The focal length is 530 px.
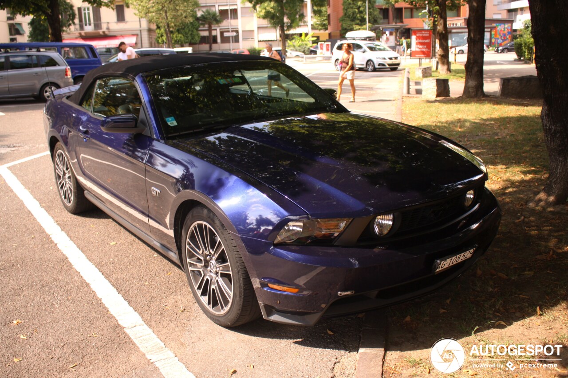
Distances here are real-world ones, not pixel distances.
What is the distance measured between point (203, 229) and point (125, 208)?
1.31m

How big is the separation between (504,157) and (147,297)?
210 inches

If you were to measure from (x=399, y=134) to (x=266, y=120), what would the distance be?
1.05m

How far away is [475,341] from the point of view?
311cm

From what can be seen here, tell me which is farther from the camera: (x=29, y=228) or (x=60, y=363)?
(x=29, y=228)

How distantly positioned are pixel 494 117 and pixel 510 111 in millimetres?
966

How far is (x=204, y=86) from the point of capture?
4312 millimetres

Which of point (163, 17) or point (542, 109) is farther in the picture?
point (163, 17)

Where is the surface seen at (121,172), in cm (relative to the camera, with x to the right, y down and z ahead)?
(-131, -13, 427)

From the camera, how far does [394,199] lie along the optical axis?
295 centimetres

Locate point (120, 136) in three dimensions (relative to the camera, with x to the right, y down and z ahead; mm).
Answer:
(-1333, -429, 4289)

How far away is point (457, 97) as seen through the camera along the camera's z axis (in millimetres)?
15031

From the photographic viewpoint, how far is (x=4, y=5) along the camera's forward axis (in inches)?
891

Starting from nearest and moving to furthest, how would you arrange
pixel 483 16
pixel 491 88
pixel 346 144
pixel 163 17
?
1. pixel 346 144
2. pixel 483 16
3. pixel 491 88
4. pixel 163 17

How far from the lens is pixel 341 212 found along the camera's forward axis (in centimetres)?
286

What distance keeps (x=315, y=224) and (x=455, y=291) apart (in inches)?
57.4

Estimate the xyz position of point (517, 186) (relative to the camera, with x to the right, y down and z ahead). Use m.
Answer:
(2.59, -0.03, 5.86)

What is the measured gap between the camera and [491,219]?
138 inches

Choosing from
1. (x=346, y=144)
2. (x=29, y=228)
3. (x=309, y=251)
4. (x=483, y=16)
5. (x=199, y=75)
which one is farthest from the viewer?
(x=483, y=16)

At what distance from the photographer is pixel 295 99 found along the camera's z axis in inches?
188

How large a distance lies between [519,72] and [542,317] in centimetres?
2364

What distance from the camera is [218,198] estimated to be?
10.3 feet

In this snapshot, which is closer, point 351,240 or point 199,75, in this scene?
point 351,240
